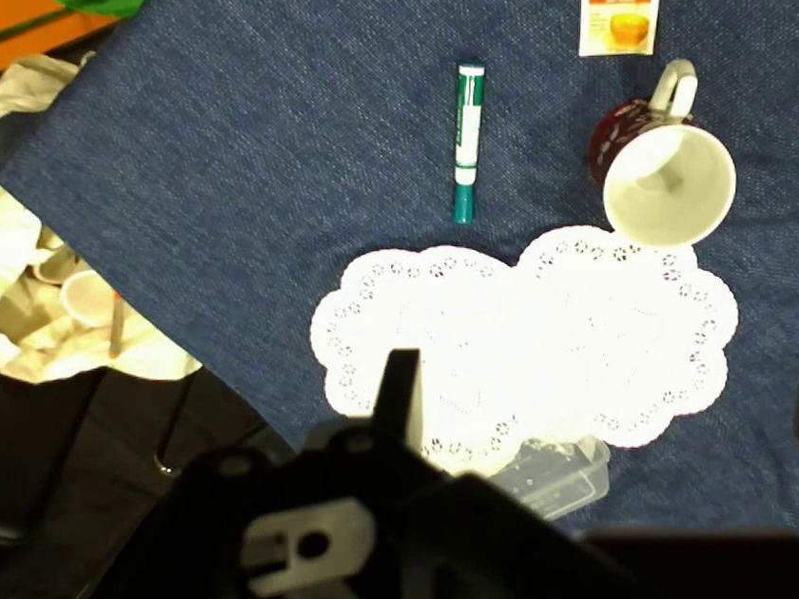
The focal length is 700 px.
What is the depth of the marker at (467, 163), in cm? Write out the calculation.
Real size ≈ 13.3 cm
Endpoints: (466, 223), (471, 63)
Size in the image = sqrt((471 - 466)^2 + (223 - 63)^2) = 160 px
Depth = focal length * real size / size in the image = 700 * 13.3 / 160 = 58.2 cm
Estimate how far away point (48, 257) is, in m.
0.761
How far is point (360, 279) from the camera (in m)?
0.631
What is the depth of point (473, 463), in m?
0.732
